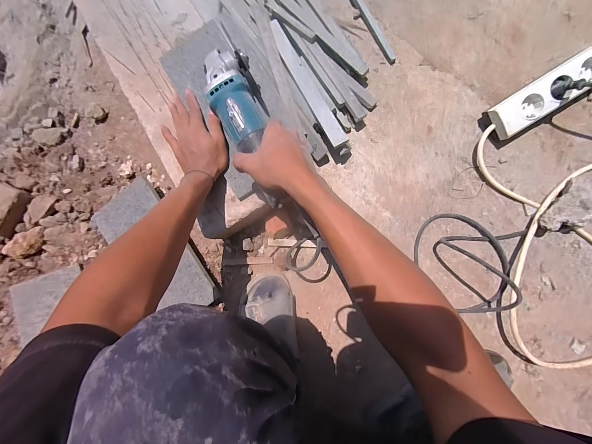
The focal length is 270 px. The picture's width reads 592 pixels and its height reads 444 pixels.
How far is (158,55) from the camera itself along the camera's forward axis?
501mm

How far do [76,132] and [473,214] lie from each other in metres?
0.90

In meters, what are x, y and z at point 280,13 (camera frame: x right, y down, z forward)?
(-0.031, -0.422, 0.544)

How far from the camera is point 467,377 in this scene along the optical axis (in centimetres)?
20.3

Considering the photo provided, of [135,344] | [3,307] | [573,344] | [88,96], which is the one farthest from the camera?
[88,96]

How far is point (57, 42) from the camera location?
648 millimetres

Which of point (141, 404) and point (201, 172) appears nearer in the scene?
point (141, 404)

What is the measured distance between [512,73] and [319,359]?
0.66 m

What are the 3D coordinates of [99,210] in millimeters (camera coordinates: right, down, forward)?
(-426, -25, 583)

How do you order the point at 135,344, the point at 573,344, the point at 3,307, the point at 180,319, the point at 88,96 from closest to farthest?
the point at 135,344 < the point at 180,319 < the point at 573,344 < the point at 3,307 < the point at 88,96

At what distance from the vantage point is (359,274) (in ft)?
0.88

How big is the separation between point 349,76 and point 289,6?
0.19 metres

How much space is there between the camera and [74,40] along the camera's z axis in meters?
0.65

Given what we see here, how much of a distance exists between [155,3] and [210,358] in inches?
25.23

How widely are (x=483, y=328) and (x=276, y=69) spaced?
2.033ft

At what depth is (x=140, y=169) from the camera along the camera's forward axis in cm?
61.1

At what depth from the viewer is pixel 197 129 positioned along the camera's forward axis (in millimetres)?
437

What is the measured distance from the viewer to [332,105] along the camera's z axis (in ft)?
1.69

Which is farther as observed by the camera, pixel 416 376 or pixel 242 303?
pixel 242 303

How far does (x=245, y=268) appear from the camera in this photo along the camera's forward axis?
565 mm

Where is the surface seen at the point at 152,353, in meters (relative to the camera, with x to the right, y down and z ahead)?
(-0.080, 0.073, 0.149)

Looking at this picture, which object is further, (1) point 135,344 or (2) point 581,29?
(2) point 581,29

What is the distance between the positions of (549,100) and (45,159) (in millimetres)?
1026
